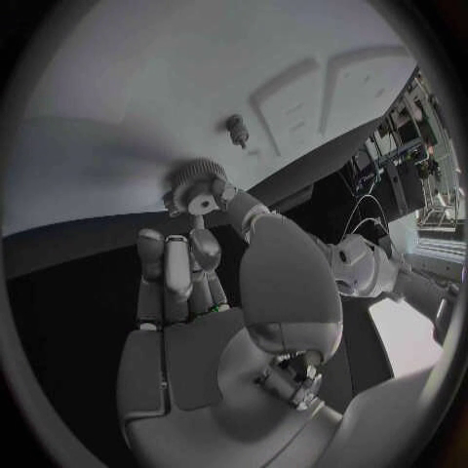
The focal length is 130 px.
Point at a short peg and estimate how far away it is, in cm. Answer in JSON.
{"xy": [236, 128], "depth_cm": 8.3}
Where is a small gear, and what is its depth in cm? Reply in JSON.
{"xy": [198, 188], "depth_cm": 12.2}
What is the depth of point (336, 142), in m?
0.175
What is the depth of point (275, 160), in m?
0.178
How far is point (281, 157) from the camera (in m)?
0.175
